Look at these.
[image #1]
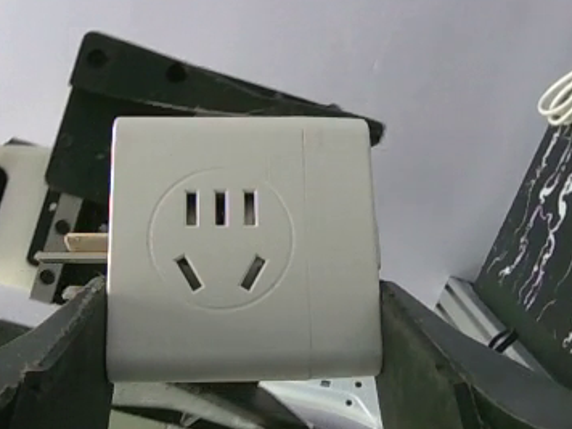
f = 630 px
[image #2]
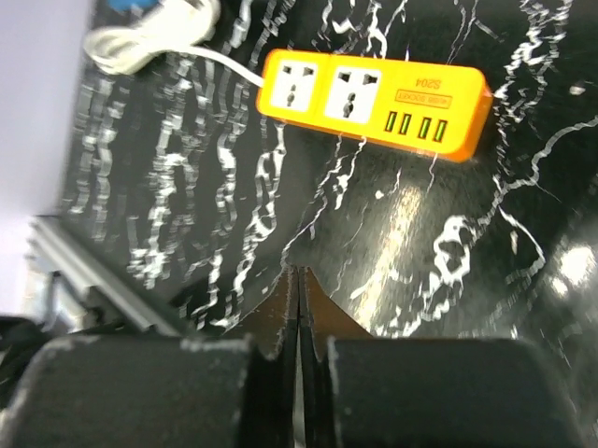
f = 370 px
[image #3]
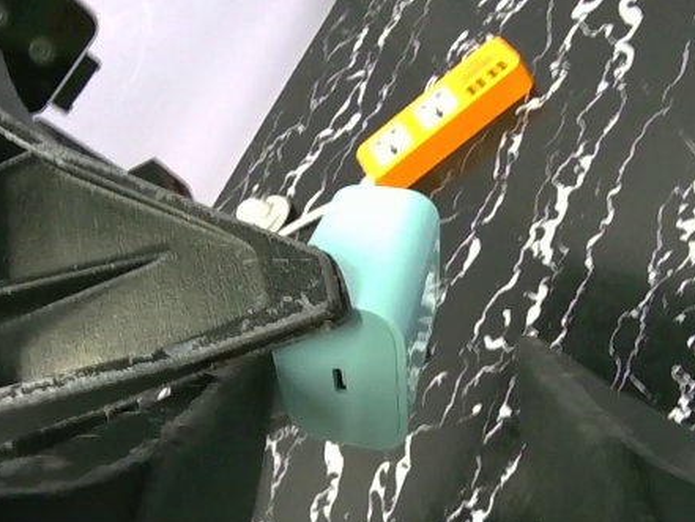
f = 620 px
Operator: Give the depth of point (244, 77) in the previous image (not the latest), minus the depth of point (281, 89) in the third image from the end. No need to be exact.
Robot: -48 centimeters
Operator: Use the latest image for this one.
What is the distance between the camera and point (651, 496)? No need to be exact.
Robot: 7 centimeters
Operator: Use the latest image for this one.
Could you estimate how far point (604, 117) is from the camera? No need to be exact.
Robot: 46 centimeters
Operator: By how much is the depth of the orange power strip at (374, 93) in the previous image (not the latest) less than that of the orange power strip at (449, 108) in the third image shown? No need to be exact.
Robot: 28 centimeters
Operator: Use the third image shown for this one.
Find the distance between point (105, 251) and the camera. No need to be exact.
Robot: 12 centimeters
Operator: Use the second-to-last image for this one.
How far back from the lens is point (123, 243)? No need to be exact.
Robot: 45 centimeters
